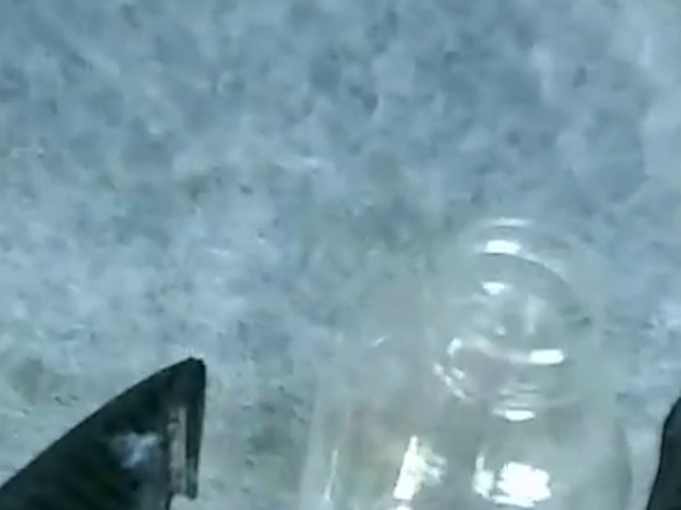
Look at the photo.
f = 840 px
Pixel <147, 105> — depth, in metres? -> Pixel <147, 105> lies at roughly 0.111 metres from the camera.
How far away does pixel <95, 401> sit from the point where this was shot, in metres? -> The depth of pixel <95, 401> is 0.148 metres.
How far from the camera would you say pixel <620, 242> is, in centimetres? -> The distance between the lens and pixel <620, 242> is 11.5 centimetres.
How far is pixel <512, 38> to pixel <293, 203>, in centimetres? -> The 3D distance between pixel <512, 38> and pixel <293, 203> comes to 3.7 centimetres.
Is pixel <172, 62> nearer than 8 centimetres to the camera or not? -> no
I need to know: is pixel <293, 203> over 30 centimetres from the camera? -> no
